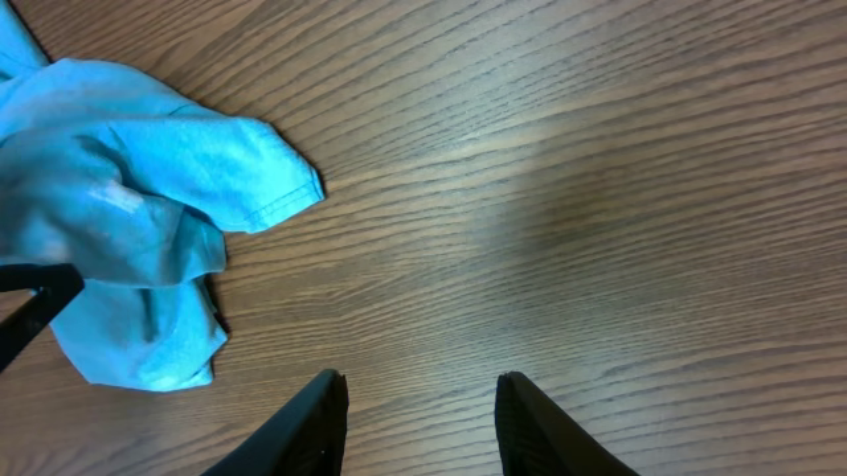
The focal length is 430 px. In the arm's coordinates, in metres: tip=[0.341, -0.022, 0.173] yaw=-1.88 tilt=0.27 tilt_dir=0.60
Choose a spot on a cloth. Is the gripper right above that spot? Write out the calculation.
Cloth: pixel (139, 172)
Where the gripper would land: (483, 218)
Gap right in the image ≈ -0.218 m
Gap up in the image ≈ 0.026 m
Image right, in the arm's axes = (cos(yaw), sin(yaw)) = (cos(-1.88), sin(-1.88)) = (-0.304, -0.953)
Image up, in the arm's axes = (-sin(yaw), cos(yaw)) = (0.953, -0.304)
Move = gap right × image right + gap up × image up = -0.218 × (-0.304, -0.953) + 0.026 × (0.953, -0.304) = (0.091, 0.200) m
Target = tip + move = (0.341, -0.022) + (0.091, 0.200) = (0.432, 0.178) m
Distance to move = √(0.091² + 0.200²) = 0.220 m
Lined up (within 0.02 m)? 0.220 ≥ 0.02, so no
